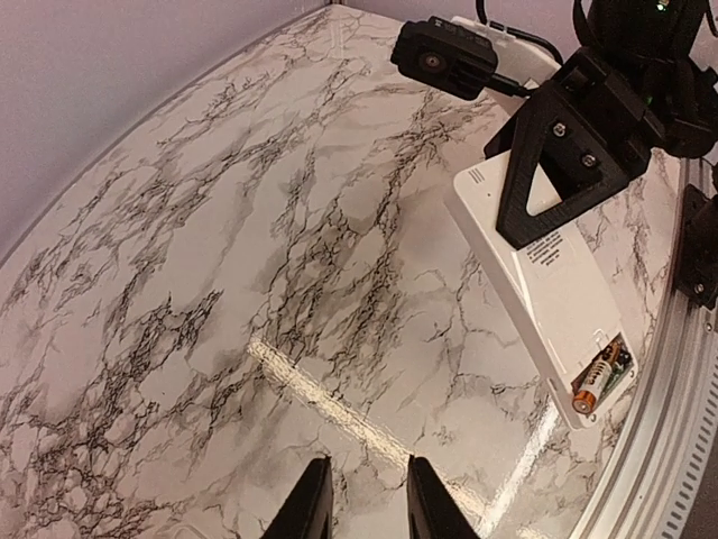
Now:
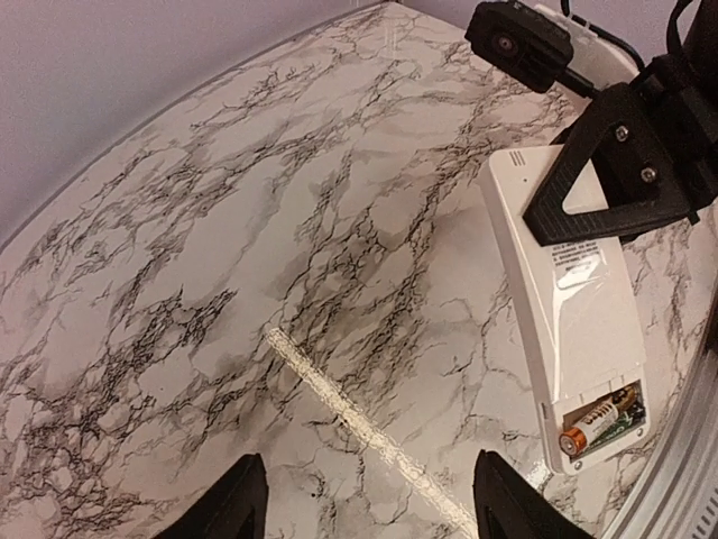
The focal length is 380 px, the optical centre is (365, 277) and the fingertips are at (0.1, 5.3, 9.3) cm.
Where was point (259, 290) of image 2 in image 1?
[244, 286]
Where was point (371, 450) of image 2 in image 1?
[370, 421]
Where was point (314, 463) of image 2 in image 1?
[319, 440]
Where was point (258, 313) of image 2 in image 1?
[246, 308]
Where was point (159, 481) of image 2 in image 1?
[173, 482]
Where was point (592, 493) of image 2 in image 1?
[586, 434]
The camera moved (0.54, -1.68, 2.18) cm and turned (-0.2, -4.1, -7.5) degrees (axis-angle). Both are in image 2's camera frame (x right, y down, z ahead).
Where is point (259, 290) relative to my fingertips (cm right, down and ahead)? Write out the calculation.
In image 1: (244, 286)
Lens distortion: small
Corrected for the turn = (244, 286) rotated by (0.2, 4.1, 7.5) degrees = (273, 271)
Parallax in y = 271 - 290 = -19 px
Pixels from centre = 271 - 277 = -6 px
Depth = (focal length * move down - pixels from centre * move ahead) / parallax = (380 * (-1.68) - (-6) * 2.18) / (-19) = (-638.4 - (-13.08)) / (-19) = -625.32 / (-19) = 32.9 cm
Right of the camera ~ -9.5 cm
Down from the camera ~ 1.1 cm
Offset = (right, down, depth) - fingertips = (-9.5, 1.1, 32.9) - (0.1, 5.3, 9.3) = (-9.6, -4.2, 23.6) cm
Would the fingertips close on that exact spot? no
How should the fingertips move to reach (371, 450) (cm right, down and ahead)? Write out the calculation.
In image 1: (370, 421)
Lens distortion: too large to triangulate
Depth by eye ~ 26.6 cm
Right of the camera ~ 0.4 cm
Down from the camera ~ 13.0 cm
Offset = (right, down, depth) - fingertips = (0.4, 13.0, 26.6) - (0.1, 5.3, 9.3) = (0.3, 7.7, 17.3) cm
Would the fingertips close on that exact spot? no
